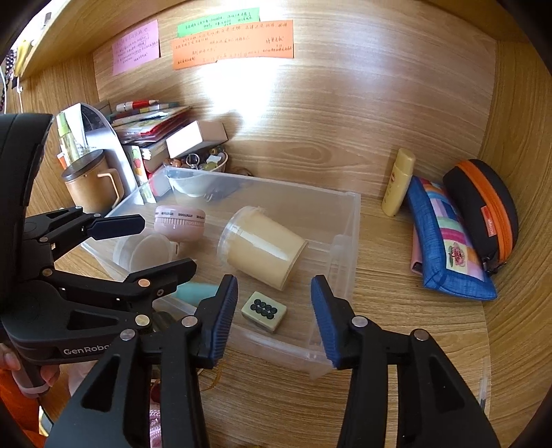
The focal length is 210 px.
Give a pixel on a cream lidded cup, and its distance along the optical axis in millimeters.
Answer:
(266, 252), 178 millimeters

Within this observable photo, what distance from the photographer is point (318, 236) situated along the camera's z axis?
0.250 meters

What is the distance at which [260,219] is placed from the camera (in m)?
0.190

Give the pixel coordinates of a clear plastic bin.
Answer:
[348,221]

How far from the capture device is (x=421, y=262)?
0.205 meters

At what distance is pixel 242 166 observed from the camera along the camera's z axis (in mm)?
364

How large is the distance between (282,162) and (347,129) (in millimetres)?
120

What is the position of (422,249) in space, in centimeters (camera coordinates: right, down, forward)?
(16.4, 2.2, 19.0)

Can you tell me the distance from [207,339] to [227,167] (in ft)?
1.126

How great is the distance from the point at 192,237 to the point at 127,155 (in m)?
0.201

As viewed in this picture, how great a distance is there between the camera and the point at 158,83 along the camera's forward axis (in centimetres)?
28.6

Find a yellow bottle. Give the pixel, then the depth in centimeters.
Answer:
(398, 181), 25.3 centimeters

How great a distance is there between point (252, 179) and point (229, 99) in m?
0.171

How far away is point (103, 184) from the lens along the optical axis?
10.27 inches

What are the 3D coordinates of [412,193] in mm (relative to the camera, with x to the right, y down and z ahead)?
(196, -50, 250)

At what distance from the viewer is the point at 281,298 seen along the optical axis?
0.206 meters

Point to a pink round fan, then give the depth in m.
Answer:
(179, 221), 0.211 m

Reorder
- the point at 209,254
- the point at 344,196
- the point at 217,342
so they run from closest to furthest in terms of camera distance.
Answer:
the point at 217,342, the point at 344,196, the point at 209,254

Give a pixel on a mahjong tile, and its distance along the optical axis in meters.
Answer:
(264, 310), 0.173 meters

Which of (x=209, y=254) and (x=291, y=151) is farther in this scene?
(x=291, y=151)

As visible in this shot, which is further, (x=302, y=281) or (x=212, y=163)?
(x=212, y=163)

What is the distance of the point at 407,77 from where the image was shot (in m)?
0.191
